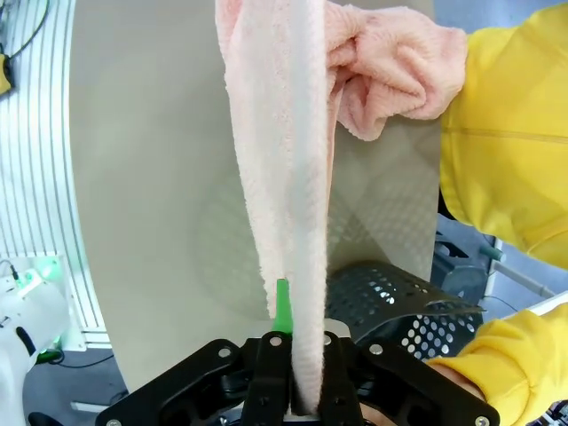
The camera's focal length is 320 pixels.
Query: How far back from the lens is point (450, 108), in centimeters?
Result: 46.2 centimeters or so.
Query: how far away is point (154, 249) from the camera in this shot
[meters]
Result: 0.461 meters.
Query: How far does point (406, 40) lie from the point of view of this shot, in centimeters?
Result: About 36.5 centimeters from the camera.
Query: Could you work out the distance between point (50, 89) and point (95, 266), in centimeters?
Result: Estimated: 37.9 centimeters.
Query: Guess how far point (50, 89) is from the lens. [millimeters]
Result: Roughly 484 millimeters.
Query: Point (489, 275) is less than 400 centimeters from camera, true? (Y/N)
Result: Y
